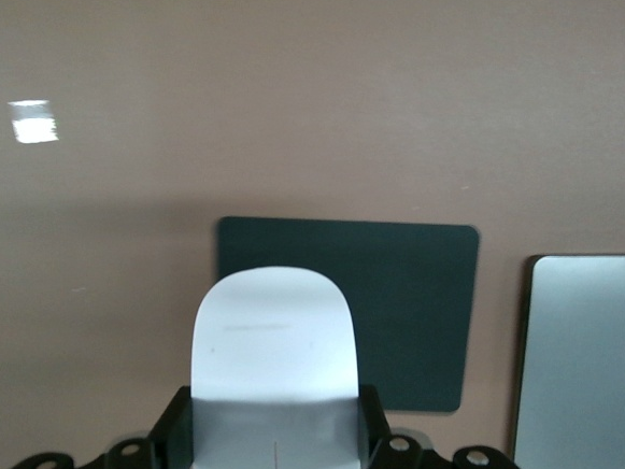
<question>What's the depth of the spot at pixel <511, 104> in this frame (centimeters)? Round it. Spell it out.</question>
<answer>thirty-one centimetres</answer>
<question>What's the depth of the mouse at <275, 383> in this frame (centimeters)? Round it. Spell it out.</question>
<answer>fifteen centimetres</answer>
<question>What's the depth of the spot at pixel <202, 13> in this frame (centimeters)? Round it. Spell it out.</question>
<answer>twenty-nine centimetres</answer>
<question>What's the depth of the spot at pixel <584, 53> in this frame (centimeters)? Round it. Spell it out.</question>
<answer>thirty centimetres</answer>
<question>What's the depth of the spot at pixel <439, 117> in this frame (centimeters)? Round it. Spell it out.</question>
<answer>thirty-one centimetres</answer>
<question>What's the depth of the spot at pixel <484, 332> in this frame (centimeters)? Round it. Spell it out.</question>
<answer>thirty-four centimetres</answer>
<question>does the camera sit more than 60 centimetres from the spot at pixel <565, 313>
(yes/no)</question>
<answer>no</answer>
